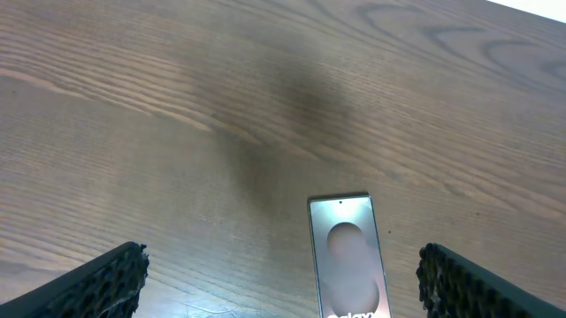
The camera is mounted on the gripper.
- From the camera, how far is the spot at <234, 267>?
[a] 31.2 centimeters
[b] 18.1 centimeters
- [a]
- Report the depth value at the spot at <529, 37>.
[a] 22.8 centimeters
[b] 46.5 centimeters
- [b]
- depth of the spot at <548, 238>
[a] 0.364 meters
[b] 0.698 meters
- [a]
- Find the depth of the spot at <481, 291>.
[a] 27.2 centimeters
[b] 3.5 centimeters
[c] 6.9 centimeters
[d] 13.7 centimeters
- [c]
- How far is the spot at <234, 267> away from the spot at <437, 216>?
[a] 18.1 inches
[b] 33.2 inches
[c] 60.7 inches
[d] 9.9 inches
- [d]
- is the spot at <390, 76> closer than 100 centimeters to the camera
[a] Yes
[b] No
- [a]
